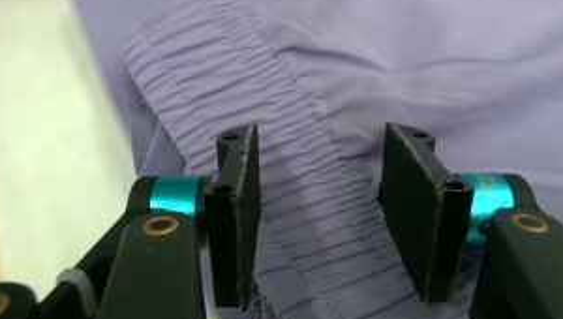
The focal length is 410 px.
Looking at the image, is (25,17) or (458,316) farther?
(25,17)

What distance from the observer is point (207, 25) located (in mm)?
149

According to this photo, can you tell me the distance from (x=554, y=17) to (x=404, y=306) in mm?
117

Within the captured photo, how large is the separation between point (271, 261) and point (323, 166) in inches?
1.34

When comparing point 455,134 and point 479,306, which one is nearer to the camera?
point 479,306

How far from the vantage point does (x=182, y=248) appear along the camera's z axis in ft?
0.22

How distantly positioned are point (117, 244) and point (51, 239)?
70mm

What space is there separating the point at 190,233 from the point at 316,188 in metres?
0.05

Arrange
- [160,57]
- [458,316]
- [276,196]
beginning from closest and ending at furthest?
[458,316], [276,196], [160,57]

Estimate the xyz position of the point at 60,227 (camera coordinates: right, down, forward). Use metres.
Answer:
(-0.071, 0.022, 0.131)

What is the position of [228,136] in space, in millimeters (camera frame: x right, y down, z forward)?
(-13, -6, 104)

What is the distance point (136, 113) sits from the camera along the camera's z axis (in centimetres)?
13.9

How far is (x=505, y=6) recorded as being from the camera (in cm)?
14.9

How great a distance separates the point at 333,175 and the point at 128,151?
69 mm

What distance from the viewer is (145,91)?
0.452 ft

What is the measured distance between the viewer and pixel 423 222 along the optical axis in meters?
0.09

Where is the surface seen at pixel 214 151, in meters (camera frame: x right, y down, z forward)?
(-0.020, -0.002, 0.126)

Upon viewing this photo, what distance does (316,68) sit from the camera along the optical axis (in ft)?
0.47

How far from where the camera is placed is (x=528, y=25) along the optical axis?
0.14 m

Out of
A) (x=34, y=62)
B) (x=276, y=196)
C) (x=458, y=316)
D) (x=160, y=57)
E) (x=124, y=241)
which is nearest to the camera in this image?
(x=124, y=241)

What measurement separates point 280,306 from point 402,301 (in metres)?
0.03

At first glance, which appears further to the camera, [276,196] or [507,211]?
[276,196]

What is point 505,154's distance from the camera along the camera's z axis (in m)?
0.12
